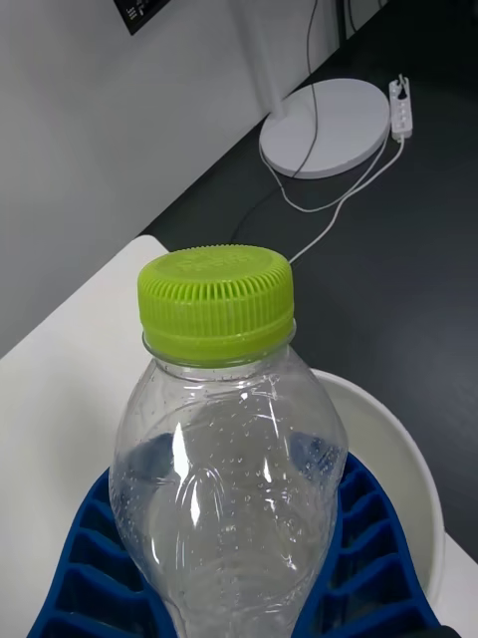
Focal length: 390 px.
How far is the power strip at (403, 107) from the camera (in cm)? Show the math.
True size ~ 7.6 cm
Opposite edges: (391, 108), (411, 107)
Apparent size = sqrt((411 - 391)**2 + (108 - 107)**2) = 20 px
Distance = focal length * true size / apparent size = 390 * 7.6 / 20 = 148.2 cm
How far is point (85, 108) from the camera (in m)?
1.347
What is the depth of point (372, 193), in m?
1.504
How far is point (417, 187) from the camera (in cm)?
145.3
